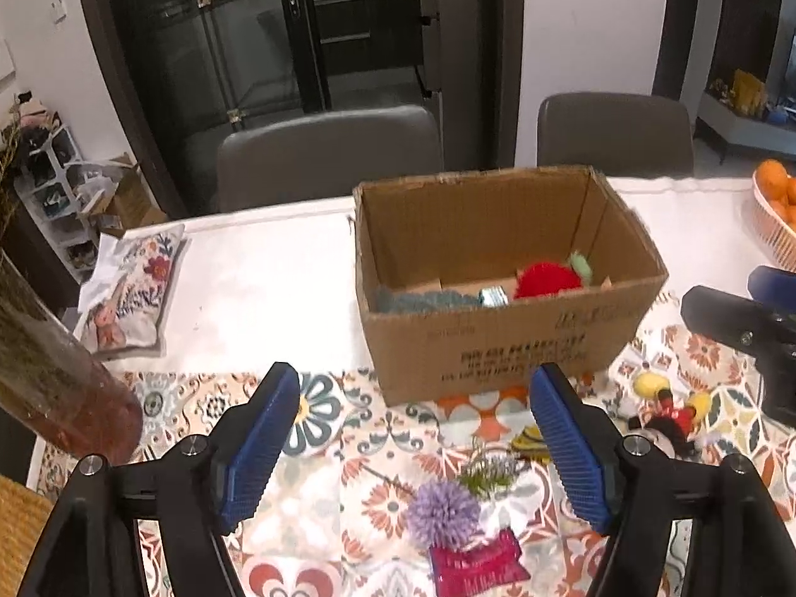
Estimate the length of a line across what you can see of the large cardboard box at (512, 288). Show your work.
True size ≈ 19.7 cm
Endpoints: (497, 171), (525, 384)
Size in the image = sqrt((525 - 497)^2 + (384 - 171)^2) = 215 px
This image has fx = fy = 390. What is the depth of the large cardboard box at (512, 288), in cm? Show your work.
Distance from the camera = focal length * true size / size in the image = 390 * 19.7 / 215 = 35.7 cm
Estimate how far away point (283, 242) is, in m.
0.527
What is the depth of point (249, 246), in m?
0.529
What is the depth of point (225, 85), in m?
1.265
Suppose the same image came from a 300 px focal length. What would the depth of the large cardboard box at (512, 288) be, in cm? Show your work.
Distance from the camera = focal length * true size / size in the image = 300 * 19.7 / 215 = 27.5 cm
